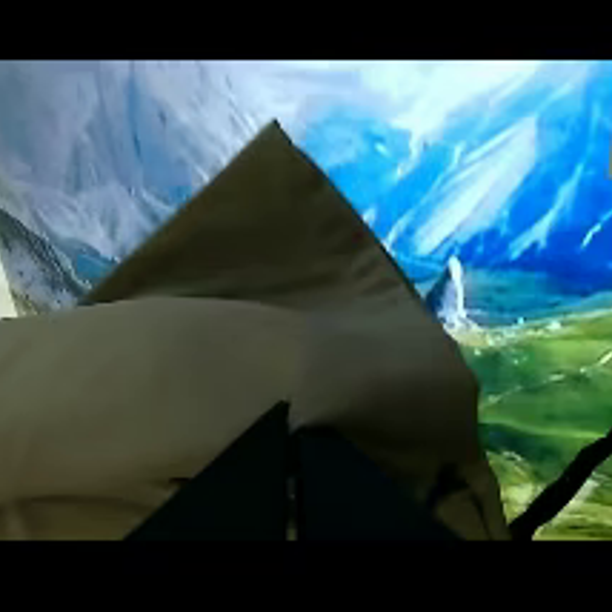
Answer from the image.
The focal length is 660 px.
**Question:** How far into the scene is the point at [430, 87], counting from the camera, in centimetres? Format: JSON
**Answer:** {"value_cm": 31.9}

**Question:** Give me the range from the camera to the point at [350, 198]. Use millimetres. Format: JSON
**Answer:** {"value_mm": 339}

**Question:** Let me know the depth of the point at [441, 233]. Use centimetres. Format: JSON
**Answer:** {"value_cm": 32.3}

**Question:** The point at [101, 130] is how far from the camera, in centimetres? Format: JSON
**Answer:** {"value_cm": 39.4}

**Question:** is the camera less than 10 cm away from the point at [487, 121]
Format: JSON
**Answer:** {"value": false}

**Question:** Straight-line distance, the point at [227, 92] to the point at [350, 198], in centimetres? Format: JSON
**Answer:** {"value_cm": 9.2}

